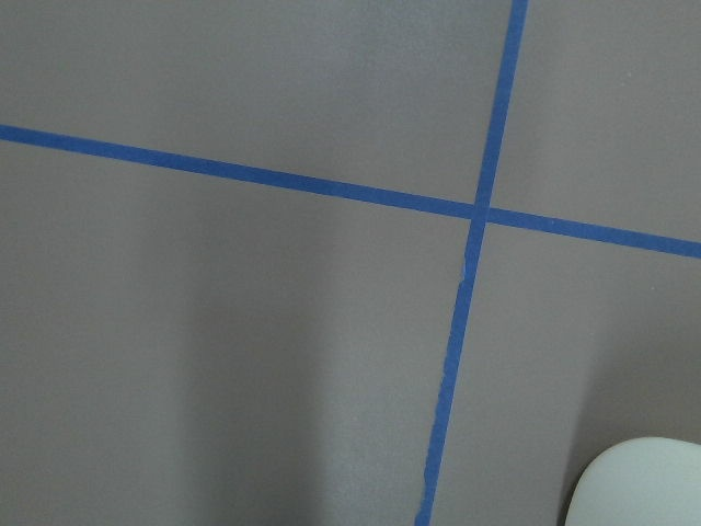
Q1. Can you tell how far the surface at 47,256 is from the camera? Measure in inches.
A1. 13.5

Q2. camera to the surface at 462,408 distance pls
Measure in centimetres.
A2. 34.2

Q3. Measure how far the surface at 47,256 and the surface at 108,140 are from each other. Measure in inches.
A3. 3.5

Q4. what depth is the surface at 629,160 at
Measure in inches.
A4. 13.0

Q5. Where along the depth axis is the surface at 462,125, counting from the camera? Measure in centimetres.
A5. 33.1

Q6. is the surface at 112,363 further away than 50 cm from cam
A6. Nope.

